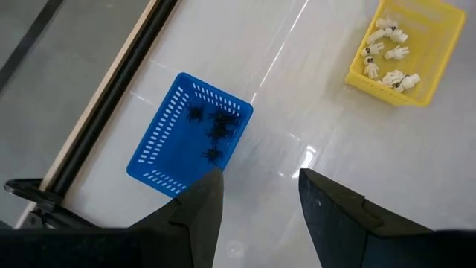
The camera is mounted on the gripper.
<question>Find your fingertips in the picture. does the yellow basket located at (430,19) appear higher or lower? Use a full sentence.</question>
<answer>The yellow basket located at (430,19) is higher in the picture.</answer>
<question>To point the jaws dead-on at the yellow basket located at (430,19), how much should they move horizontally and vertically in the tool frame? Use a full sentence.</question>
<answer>Lining up the fingers on the yellow basket located at (430,19) means moving them 272 millimeters to the right and 98 millimeters up.</answer>
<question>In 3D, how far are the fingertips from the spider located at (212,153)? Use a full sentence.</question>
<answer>The separation between the fingertips and the spider located at (212,153) measures 257 millimeters.</answer>
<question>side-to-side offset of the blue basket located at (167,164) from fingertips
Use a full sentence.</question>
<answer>To line the gripper up with the blue basket located at (167,164), it needs to move 120 millimeters to the left.</answer>
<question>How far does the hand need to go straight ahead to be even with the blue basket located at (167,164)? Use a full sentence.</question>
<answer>The forward offset of the blue basket located at (167,164) from the gripper's fingertips along the tool axis is 229 millimeters.</answer>
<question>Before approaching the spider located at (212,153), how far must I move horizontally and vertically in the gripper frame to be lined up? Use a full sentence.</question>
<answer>To center the spider located at (212,153) on the tool axis, the gripper moves 53 millimeters to the left and 92 millimeters down.</answer>
